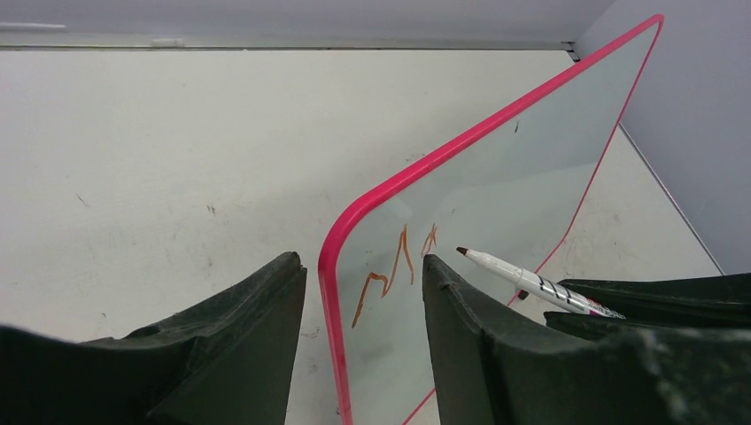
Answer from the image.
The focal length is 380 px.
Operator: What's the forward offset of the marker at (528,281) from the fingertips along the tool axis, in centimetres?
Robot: 1.4 cm
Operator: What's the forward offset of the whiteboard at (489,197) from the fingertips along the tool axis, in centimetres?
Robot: 7.9 cm
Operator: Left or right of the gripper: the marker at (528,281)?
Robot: right
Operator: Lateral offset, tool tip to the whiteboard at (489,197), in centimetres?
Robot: 7.6 cm right
